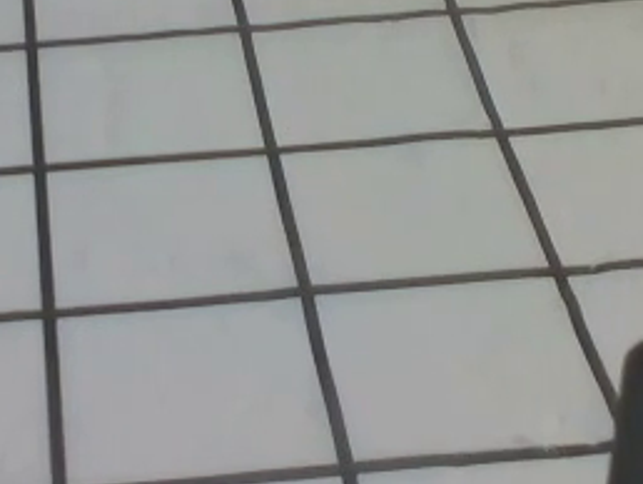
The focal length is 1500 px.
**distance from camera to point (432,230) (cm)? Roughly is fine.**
30

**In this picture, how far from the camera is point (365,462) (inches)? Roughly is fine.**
10

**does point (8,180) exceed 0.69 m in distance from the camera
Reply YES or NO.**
NO

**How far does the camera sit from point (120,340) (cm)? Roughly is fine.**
28

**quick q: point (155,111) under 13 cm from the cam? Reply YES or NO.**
NO

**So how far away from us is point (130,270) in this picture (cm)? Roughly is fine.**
29

